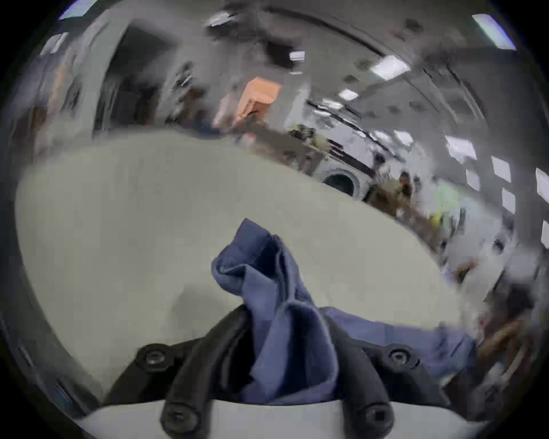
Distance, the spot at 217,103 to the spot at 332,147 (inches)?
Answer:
206.8 in.
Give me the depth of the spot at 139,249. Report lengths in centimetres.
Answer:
17.9 cm.
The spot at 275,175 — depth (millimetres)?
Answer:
727 mm.
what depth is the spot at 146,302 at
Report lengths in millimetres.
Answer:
133 mm.
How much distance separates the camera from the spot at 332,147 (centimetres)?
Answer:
133.5 cm.
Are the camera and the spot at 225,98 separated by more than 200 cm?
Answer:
Yes.
